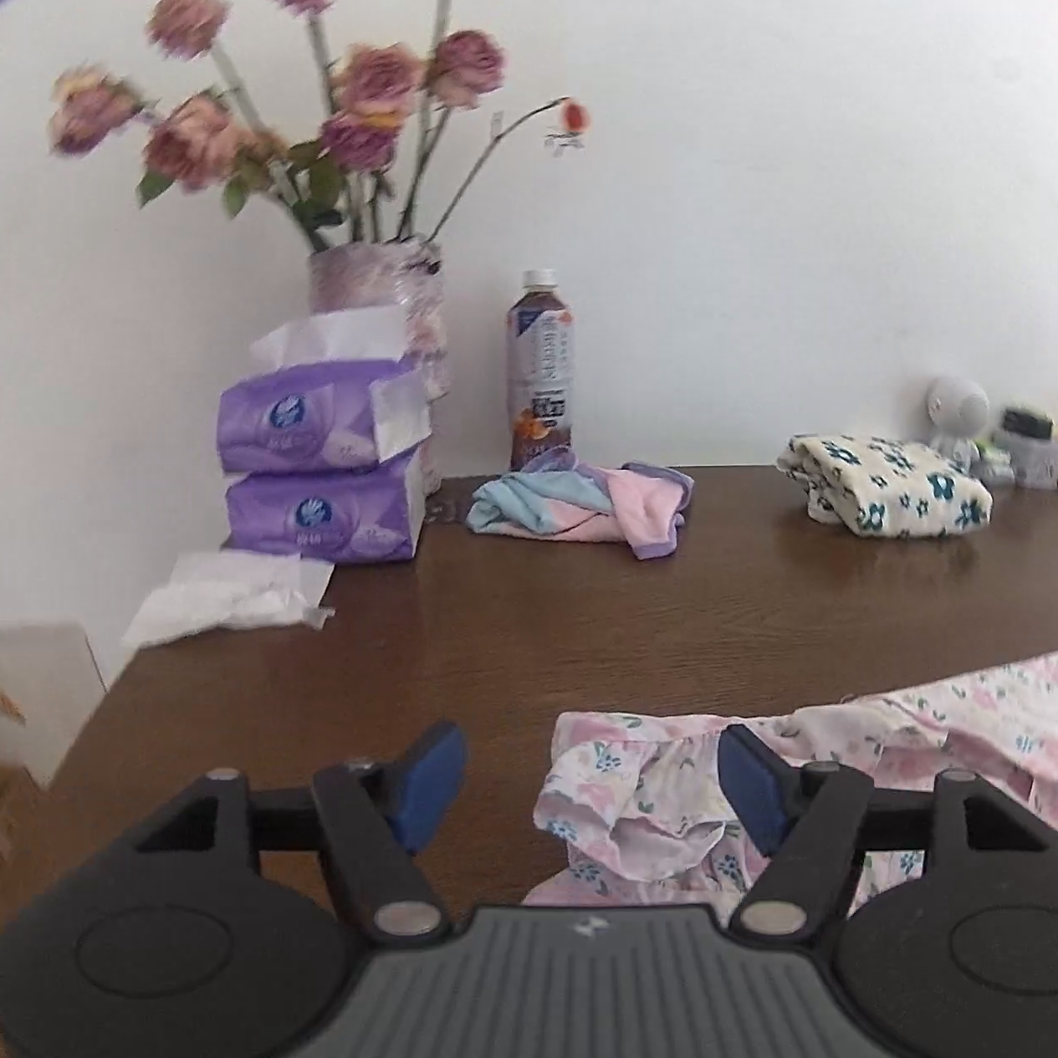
Is a small leftward camera yaw a good way to centre the white tissue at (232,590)? Answer in JSON.
Answer:
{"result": "yes"}
Would shifting the bottle at (539,321) to the right, in the camera's view, reduce its clearance from the white tissue? Answer in JSON.
Answer:
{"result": "no"}
A robot reported the white tissue as the more distant object compared with the bottle at (539,321). Was that report accurate? Answer in JSON.
Answer:
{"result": "no"}
Would the bottle at (539,321) lead if the white tissue and the bottle at (539,321) got reeled in toward the camera together? Answer in JSON.
Answer:
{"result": "no"}
